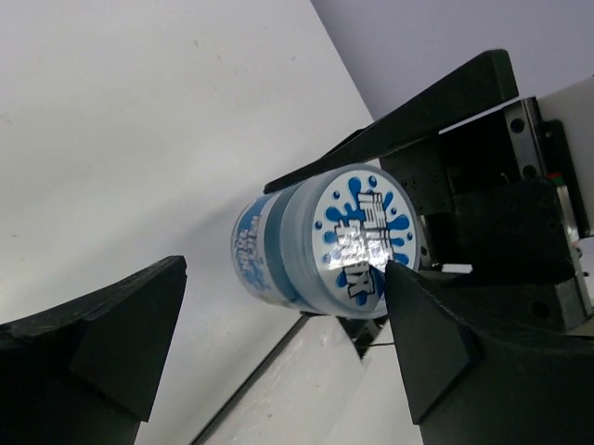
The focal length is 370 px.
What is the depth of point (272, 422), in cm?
45.9
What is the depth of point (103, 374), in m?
0.089
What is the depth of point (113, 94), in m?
0.416
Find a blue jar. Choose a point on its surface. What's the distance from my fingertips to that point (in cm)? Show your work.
Where the fingertips would meet: pixel (282, 266), depth ~ 14.9 cm
Blue jar: pixel (314, 243), depth ~ 13.6 cm
Ahead = object depth - fingertip depth = 13.6 - 14.9 = -1.3 cm
Right of the fingertips ~ 1.2 cm
Down from the fingertips ~ -1.0 cm
Straight-line distance = sqrt(ahead**2 + right**2 + down**2) = sqrt((-1.3)**2 + 1.2**2 + (-1.0)**2) = 2.0 cm
